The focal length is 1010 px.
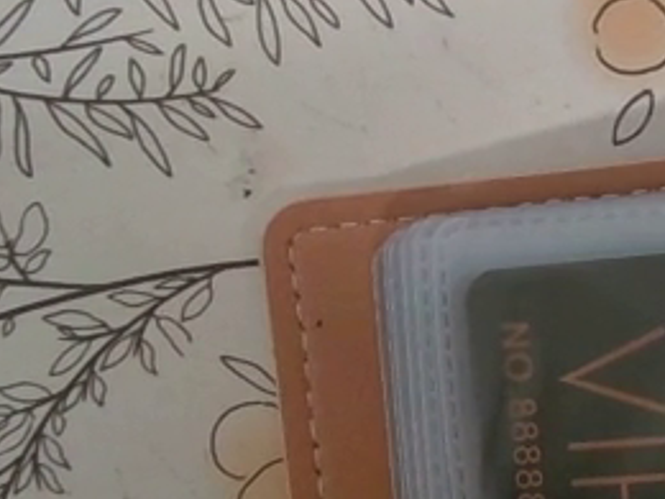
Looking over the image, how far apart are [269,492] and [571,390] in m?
0.033

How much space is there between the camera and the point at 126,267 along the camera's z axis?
0.104 m

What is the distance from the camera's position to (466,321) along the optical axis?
97 millimetres

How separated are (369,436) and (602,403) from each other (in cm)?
2.4

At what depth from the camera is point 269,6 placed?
104mm

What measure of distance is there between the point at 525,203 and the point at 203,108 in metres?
0.034

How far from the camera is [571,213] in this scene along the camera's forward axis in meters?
0.098

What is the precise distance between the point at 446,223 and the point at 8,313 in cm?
4.4

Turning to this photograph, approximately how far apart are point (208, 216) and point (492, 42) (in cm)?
3.5

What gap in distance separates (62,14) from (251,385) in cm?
4.1

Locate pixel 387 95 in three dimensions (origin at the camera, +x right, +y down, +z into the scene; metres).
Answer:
(0.006, -0.016, 0.105)

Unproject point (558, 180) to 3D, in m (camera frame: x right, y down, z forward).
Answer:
(0.024, -0.007, 0.106)

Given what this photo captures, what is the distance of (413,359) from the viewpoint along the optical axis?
99mm

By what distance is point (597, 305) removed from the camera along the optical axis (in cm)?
9.5

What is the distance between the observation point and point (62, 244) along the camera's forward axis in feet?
0.341

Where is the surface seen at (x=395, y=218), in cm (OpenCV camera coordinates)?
(0.7, -0.3, 10.4)

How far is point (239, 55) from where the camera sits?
0.104 meters

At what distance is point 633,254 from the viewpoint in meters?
0.095
